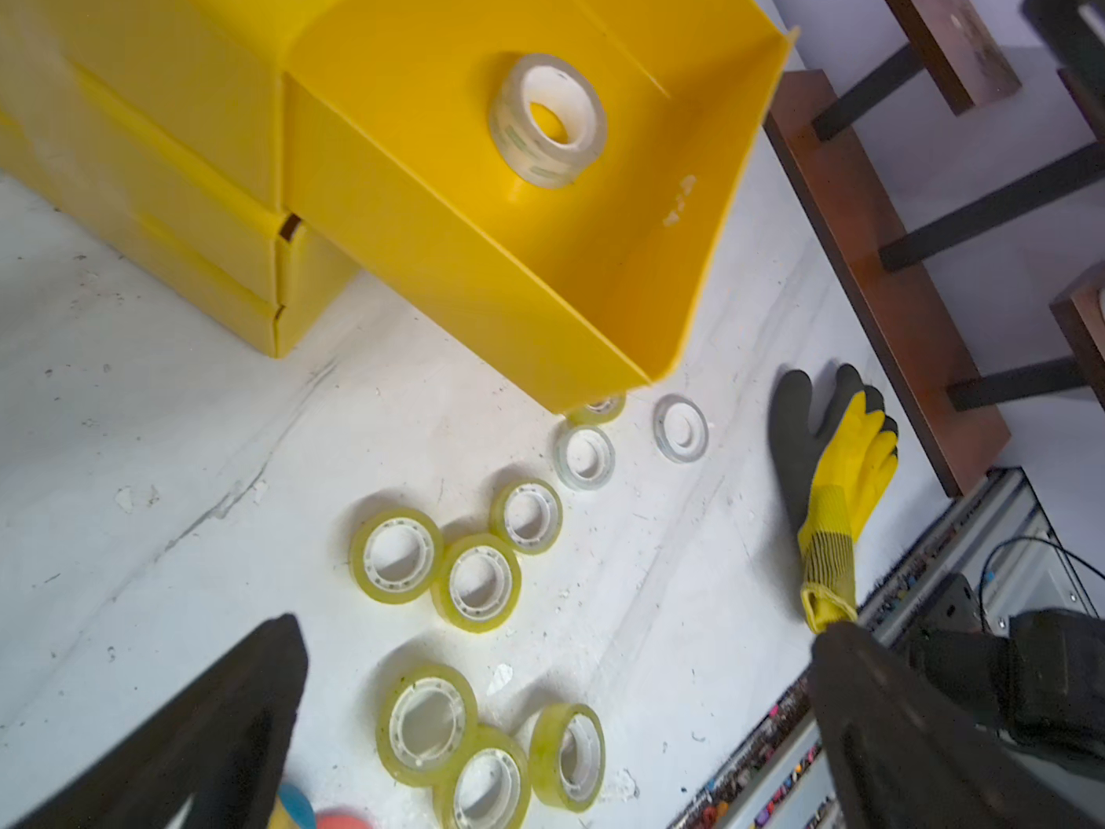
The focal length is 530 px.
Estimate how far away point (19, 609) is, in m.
0.22
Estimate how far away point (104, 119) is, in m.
0.17
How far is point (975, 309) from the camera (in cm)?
61.0
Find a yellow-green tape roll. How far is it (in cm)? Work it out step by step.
Position in the image: (428, 719)
Opposite edges: (380, 710), (471, 740)
Span in the image = √((471 − 380)² + (740 − 710)²) = 96 px
Physical span ≈ 4.6 cm
Depth = focal length × physical span / span in the image = 530 × 4.6 / 96 = 25.4 cm
